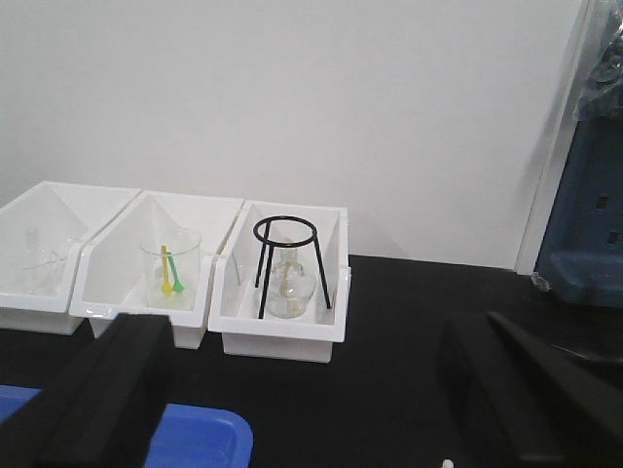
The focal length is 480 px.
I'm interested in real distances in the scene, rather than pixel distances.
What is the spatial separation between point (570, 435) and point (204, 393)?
0.503m

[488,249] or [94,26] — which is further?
[488,249]

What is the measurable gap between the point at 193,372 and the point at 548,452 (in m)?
0.530

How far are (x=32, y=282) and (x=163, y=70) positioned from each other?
35.0 cm

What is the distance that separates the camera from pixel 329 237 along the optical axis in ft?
2.378

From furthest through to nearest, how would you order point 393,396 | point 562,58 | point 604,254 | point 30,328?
point 604,254
point 562,58
point 30,328
point 393,396

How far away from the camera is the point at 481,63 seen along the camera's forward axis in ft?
2.223

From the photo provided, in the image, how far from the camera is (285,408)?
20.35 inches

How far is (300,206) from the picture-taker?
2.370 ft

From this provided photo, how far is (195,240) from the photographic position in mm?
730

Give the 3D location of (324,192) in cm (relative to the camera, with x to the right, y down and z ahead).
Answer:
(2.1, -4.6, 77.8)

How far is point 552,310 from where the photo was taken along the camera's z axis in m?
0.707

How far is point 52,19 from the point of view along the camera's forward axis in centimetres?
69.7

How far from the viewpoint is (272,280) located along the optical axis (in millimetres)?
613

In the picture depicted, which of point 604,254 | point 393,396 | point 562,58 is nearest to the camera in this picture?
point 393,396

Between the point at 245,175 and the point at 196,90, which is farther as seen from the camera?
the point at 245,175

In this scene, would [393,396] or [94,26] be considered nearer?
[393,396]

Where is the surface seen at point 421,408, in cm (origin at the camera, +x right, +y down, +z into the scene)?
(11.9, 20.4, 53.0)

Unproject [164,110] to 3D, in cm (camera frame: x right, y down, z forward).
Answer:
(-22.6, -16.9, 74.1)

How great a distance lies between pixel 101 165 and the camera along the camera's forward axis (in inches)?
31.04

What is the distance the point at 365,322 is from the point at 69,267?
37.5 cm

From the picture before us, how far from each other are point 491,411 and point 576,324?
70.0cm

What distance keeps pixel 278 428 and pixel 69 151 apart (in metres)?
0.561
